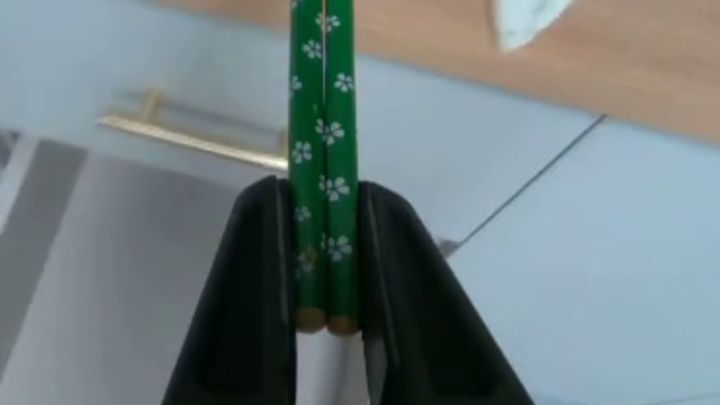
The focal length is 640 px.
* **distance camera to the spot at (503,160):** 43 cm
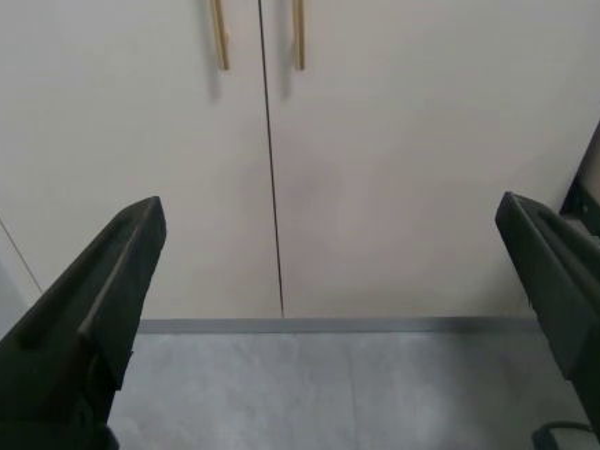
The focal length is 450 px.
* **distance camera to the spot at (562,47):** 50 cm
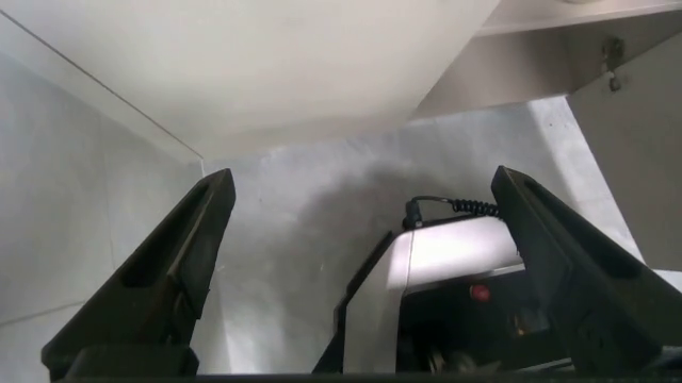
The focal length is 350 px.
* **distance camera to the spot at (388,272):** 56 cm
